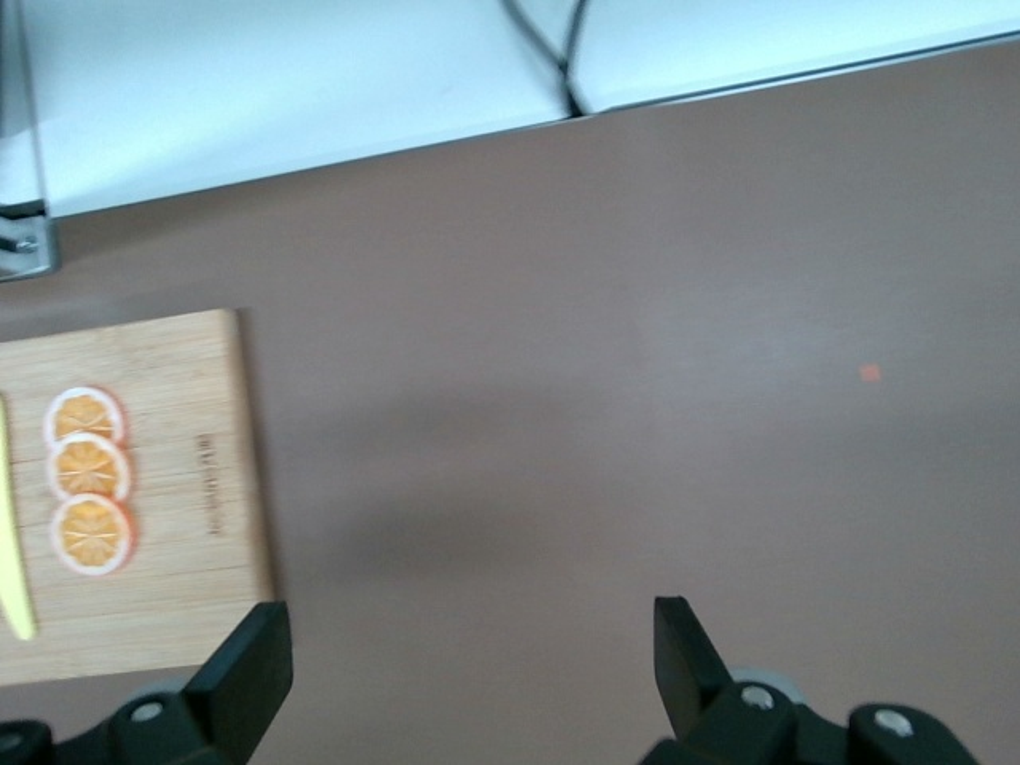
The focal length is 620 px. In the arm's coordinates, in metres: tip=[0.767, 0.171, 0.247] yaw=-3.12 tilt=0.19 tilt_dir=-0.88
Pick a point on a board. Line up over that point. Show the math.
Board: at (164, 609)
Where the gripper would land: (538, 485)
Gap right in the picture ≈ -0.255 m
Gap up in the picture ≈ -0.083 m
Picture right, in the arm's axes = (cos(yaw), sin(yaw)) = (cos(-3.12), sin(-3.12)) = (-1.000, -0.022)
Picture up, in the arm's axes = (-sin(yaw), cos(yaw)) = (0.022, -1.000)
Move = gap right × picture right + gap up × picture up = -0.255 × (-1.000, -0.022) + (-0.083) × (0.022, -1.000) = (0.253, 0.089) m
Goal = tip + move = (0.767, 0.171) + (0.253, 0.089) = (1.020, 0.260) m
Distance to move = √(0.253² + 0.089²) = 0.268 m
Already lined up (within 0.02 m)? 0.268 ≥ 0.02, so no
